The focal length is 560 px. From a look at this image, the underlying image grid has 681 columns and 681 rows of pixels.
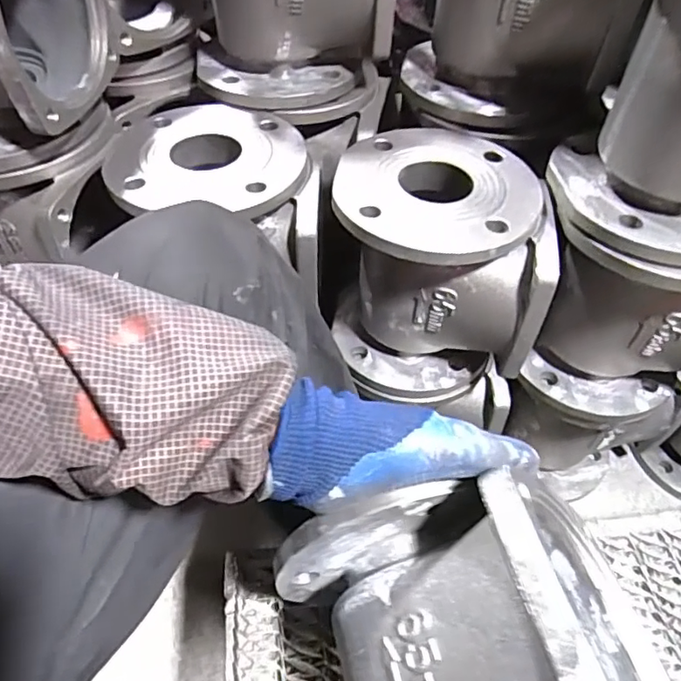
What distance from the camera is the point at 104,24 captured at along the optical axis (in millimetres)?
487

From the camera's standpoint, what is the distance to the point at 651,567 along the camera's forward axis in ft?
1.530

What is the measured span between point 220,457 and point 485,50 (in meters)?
0.450

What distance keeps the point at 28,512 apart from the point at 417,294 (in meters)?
0.340

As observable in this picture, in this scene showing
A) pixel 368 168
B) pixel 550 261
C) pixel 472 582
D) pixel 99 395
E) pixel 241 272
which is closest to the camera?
pixel 99 395

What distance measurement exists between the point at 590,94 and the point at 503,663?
1.546 ft

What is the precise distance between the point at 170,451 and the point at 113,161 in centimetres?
34.7

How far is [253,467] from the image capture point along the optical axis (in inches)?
10.27

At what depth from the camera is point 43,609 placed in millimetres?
283

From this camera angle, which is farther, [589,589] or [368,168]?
[368,168]

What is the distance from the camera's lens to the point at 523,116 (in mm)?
520

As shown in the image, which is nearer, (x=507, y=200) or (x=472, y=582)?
(x=472, y=582)

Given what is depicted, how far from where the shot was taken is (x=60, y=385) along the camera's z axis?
252 millimetres

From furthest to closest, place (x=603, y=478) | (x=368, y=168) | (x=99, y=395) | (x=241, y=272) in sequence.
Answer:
(x=603, y=478), (x=368, y=168), (x=241, y=272), (x=99, y=395)

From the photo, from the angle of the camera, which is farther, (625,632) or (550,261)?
(550,261)

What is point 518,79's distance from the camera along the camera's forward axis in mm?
520

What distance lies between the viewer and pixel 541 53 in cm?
49.8

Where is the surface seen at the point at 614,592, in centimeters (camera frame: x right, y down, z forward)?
(16.6, 15.3, 34.1)

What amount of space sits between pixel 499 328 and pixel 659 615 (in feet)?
0.849

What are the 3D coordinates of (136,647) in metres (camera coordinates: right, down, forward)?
(-0.218, 0.328, 0.599)

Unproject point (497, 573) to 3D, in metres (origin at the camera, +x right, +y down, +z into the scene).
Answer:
(0.074, 0.110, 0.264)

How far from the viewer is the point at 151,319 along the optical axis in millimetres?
271

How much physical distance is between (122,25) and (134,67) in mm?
63
